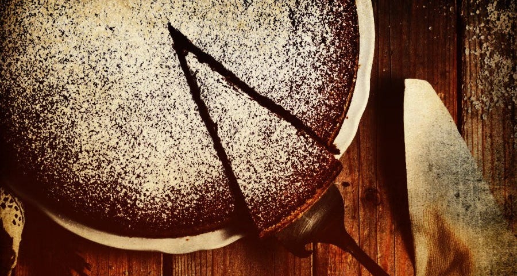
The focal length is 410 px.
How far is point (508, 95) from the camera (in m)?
0.291
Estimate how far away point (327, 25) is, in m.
0.242
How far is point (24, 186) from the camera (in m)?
0.245
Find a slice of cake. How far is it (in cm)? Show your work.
Pixel: (264, 153)
Edge pixels: (180, 49), (305, 208)
Size in the image = √((305 − 180)² + (208 − 49)²) = 202 px
Real size ≈ 12.0 cm
Distance = focal length × real size / size in the image = 410 × 12.0 / 202 = 24.4 cm
